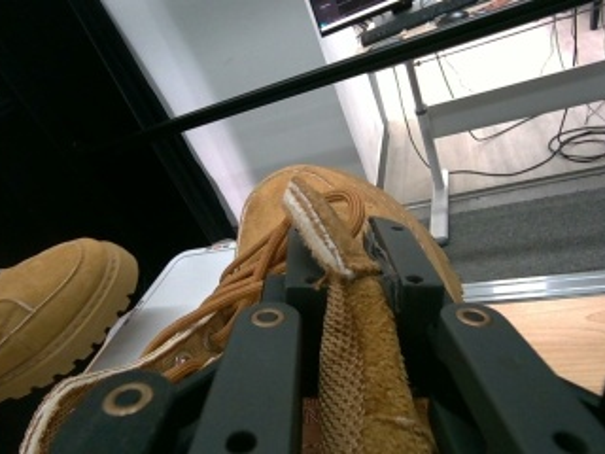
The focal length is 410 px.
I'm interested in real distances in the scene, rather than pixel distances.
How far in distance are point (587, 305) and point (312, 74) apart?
78.5 cm

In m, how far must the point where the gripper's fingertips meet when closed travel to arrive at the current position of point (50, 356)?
0.32

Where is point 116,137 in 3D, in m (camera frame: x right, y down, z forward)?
(-0.628, -0.304, 1.397)

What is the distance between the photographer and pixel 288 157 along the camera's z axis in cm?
182.2

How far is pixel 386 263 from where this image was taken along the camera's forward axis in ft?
0.28

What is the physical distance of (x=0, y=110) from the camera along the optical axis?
4.135ft

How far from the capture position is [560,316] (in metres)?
0.44

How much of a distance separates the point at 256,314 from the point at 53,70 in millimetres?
1539

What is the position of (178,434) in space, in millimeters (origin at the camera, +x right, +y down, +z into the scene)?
(-19, 32, 64)

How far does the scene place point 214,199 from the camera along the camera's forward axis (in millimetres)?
1935

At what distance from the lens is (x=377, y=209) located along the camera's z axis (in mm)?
146

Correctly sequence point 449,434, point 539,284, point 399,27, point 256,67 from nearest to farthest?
point 449,434 → point 539,284 → point 399,27 → point 256,67

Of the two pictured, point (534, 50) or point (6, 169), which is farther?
point (534, 50)

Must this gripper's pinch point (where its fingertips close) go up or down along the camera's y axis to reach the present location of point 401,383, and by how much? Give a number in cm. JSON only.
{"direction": "down", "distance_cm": 2.0}

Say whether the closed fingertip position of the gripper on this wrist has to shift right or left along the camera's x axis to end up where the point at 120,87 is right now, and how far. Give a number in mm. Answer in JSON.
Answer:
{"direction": "left", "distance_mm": 586}

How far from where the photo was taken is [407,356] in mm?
78

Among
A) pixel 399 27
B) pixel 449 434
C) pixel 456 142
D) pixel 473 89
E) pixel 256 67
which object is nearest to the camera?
pixel 449 434

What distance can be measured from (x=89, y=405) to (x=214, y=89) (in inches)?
70.42

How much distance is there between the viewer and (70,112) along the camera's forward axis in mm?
1373

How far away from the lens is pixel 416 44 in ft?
2.97

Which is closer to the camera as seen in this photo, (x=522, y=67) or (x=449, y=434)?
(x=449, y=434)

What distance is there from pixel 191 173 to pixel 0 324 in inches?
63.45

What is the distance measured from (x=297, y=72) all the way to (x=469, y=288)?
1.00 metres

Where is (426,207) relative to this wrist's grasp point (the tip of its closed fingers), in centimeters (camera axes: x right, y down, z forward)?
(52.1, -9.1, 164.0)

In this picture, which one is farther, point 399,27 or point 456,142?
point 456,142

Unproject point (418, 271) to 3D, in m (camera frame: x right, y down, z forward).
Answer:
(0.023, 0.009, 0.081)

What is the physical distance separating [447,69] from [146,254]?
1501mm
